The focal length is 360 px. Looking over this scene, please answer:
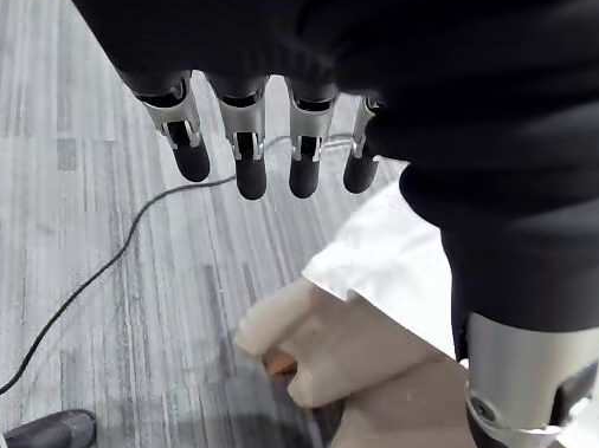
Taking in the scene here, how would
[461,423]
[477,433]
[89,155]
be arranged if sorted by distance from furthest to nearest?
1. [89,155]
2. [461,423]
3. [477,433]

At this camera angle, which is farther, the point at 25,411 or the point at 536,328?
the point at 25,411

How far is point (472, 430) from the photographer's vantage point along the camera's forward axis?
0.085 metres

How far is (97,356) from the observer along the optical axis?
0.572m

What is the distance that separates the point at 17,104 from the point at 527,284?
3.056ft

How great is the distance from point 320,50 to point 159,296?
653 mm

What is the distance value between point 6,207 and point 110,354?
0.311 metres

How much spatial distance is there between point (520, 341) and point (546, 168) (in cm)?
3.2

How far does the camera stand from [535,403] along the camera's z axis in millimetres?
65

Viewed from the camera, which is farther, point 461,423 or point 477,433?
point 461,423

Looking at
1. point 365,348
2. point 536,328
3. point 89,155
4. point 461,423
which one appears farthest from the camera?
point 89,155

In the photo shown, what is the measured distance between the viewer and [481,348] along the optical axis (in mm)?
67

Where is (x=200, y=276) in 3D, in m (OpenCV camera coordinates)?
(-0.185, 0.099, 0.682)

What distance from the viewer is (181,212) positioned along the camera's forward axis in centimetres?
73.3

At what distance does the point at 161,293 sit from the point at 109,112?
1.368 feet

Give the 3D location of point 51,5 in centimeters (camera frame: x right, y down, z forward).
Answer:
(-57.9, -51.1, 90.3)

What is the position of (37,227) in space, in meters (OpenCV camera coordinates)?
(-0.444, 0.007, 0.641)

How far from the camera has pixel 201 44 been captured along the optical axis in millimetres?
74

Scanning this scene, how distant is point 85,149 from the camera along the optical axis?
739mm

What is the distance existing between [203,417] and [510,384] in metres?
0.606

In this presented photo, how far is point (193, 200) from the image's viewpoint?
2.461 ft

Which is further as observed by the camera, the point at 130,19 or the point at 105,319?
the point at 105,319

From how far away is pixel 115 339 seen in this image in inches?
23.27
